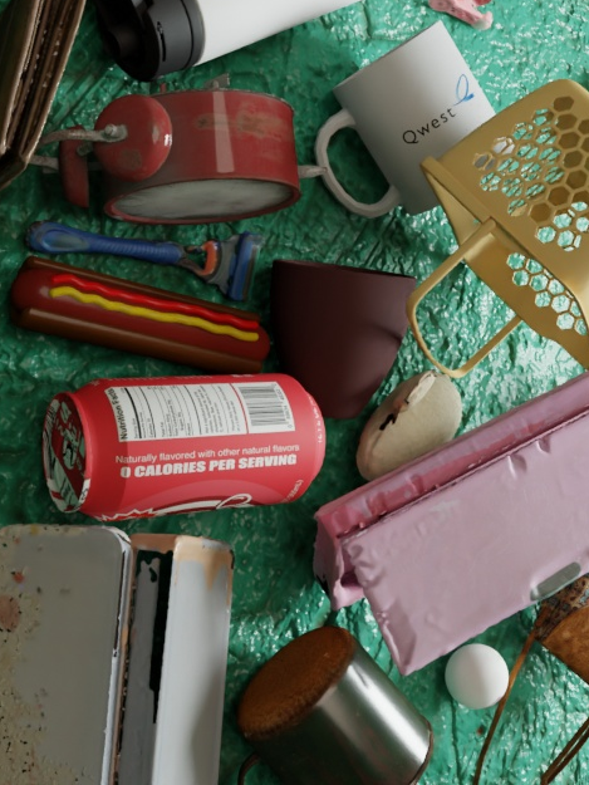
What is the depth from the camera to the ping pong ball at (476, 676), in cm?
73.6
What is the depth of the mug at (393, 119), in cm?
75.2
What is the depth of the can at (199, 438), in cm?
62.9
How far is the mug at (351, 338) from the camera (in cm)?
70.6
